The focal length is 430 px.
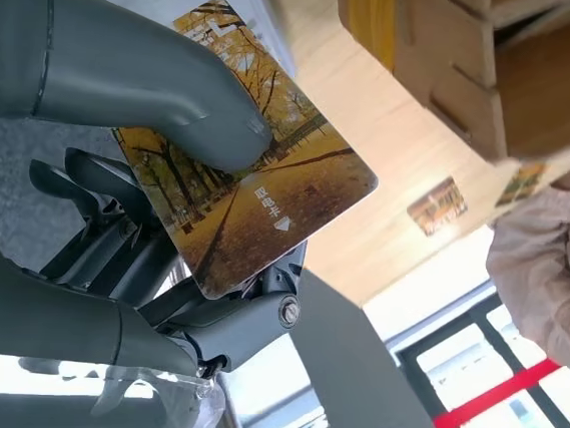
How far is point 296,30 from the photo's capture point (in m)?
0.235

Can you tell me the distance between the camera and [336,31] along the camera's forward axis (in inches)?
9.72

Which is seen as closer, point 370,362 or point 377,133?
point 377,133

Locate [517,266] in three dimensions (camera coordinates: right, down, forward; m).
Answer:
(0.416, 0.094, 0.806)

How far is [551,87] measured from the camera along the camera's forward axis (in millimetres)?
182

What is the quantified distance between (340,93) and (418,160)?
0.126 meters

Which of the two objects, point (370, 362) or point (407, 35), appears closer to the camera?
point (407, 35)

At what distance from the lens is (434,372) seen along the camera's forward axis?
3.165m

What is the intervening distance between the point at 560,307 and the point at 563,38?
66.4 cm

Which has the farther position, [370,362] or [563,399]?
[563,399]

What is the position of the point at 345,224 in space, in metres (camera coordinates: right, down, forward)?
(0.054, 0.009, 0.401)

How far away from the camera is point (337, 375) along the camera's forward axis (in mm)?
981

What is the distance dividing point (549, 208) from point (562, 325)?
0.620ft

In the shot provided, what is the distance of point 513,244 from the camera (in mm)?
806

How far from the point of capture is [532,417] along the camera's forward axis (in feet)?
9.155

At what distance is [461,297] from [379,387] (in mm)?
2416

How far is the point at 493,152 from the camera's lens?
0.542 ft
